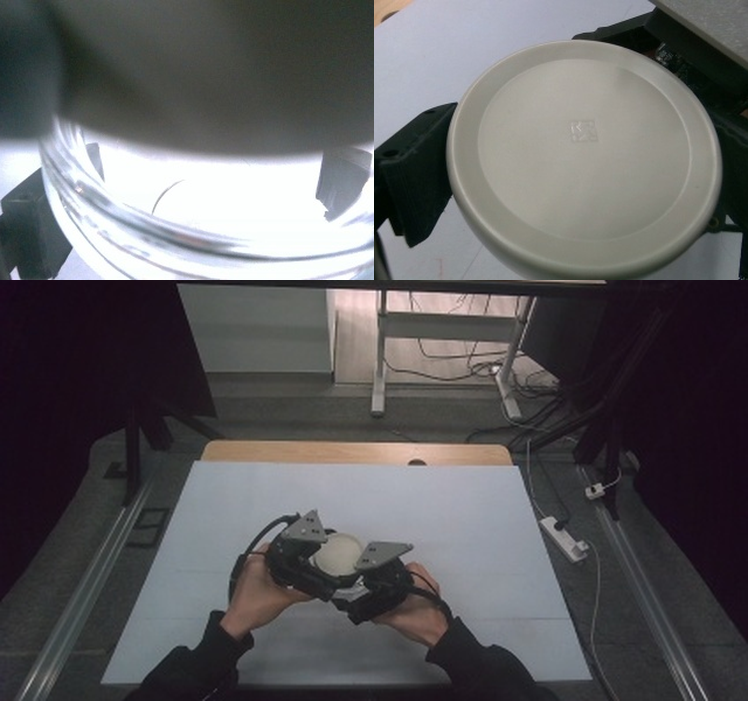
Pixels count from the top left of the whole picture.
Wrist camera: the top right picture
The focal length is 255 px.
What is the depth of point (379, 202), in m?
0.067
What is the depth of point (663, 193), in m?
0.073
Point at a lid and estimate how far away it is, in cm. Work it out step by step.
Position in the image: (582, 140)
Opposite edges: (448, 160), (719, 160)
Size in the image = 719 − 448 = 271 px
Physical size ≈ 8.1 cm
Depth = focal length × physical size / size in the image = 255 × 8.1 / 271 = 7.6 cm
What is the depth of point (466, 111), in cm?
8.1
